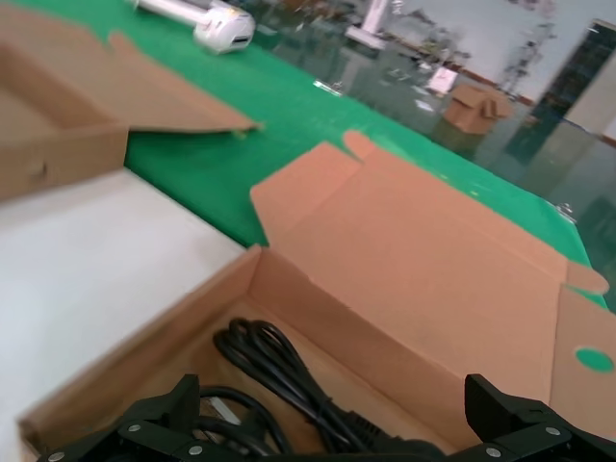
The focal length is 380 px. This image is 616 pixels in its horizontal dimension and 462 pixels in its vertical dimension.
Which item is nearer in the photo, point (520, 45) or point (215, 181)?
point (215, 181)

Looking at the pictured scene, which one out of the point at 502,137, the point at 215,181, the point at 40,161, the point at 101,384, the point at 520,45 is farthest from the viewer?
the point at 520,45

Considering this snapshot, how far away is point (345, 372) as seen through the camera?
0.952 feet

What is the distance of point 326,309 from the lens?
28.4 cm

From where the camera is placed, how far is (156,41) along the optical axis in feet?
2.237

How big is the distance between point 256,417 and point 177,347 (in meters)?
0.074

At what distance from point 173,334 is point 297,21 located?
5.884 meters

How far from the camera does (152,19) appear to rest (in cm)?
77.2

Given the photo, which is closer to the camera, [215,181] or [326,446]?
[326,446]

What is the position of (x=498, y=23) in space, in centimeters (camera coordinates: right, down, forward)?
(270.4, -300.3, 535.1)

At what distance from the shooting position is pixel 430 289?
31.0 centimetres

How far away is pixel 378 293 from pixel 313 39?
5.054 metres

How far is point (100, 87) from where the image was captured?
42.0 centimetres

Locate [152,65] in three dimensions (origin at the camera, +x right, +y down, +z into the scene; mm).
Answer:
(-244, -259, 580)

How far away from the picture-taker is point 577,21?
5.029 metres

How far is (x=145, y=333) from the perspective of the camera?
7.89 inches

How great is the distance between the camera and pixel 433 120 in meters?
3.719

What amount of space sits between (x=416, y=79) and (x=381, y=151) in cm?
493.6

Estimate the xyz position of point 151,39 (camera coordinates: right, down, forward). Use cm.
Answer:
(-28.9, -35.2, 68.3)

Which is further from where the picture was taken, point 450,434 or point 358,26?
point 358,26

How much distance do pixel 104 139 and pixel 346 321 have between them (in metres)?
0.271

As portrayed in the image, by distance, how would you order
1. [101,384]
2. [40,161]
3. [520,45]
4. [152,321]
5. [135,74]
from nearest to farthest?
[101,384] < [152,321] < [40,161] < [135,74] < [520,45]

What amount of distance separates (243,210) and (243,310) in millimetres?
121
